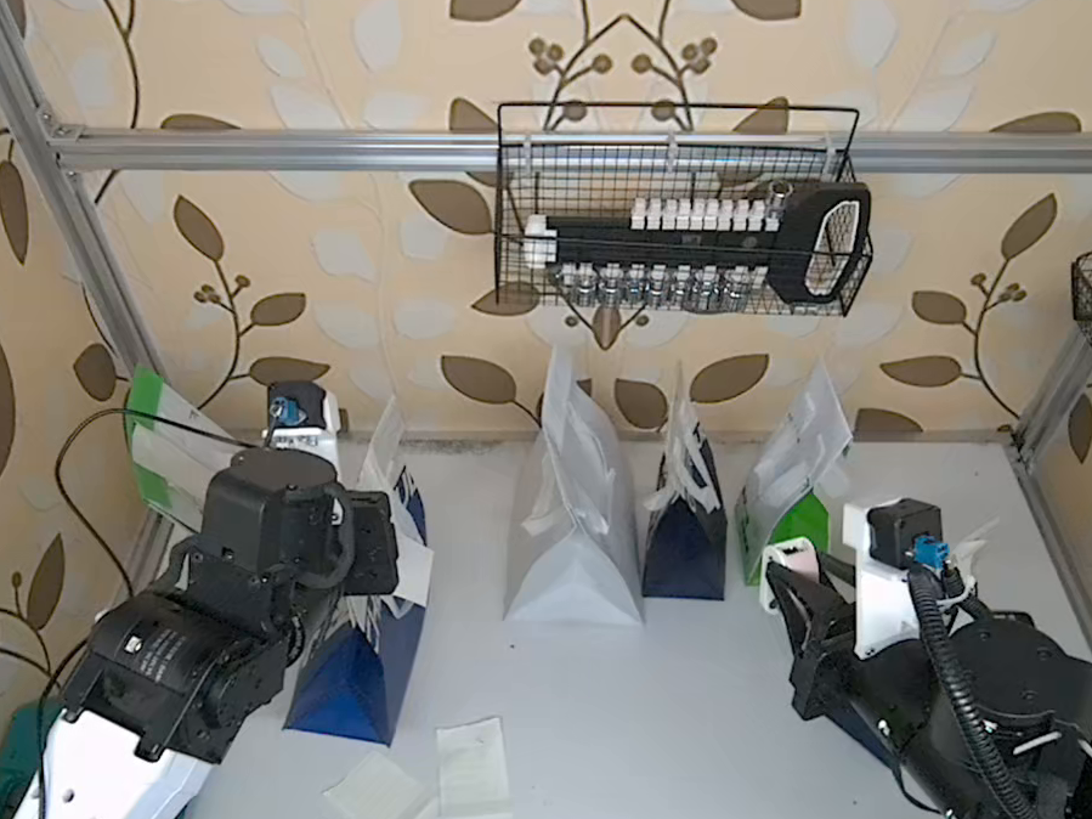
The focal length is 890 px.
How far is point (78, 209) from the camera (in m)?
0.988
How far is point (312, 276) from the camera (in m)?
1.072
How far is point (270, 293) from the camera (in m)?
1.091
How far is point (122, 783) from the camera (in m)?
0.411
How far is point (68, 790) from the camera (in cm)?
41.2
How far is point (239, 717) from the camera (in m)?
0.453
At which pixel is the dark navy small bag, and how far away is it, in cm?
(696, 467), 97.9 cm
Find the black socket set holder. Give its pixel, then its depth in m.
(807, 242), 0.851 m
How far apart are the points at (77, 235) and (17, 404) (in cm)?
21.4
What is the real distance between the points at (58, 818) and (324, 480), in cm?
20.1
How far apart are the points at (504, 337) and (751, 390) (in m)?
0.342
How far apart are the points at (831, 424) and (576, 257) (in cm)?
30.4
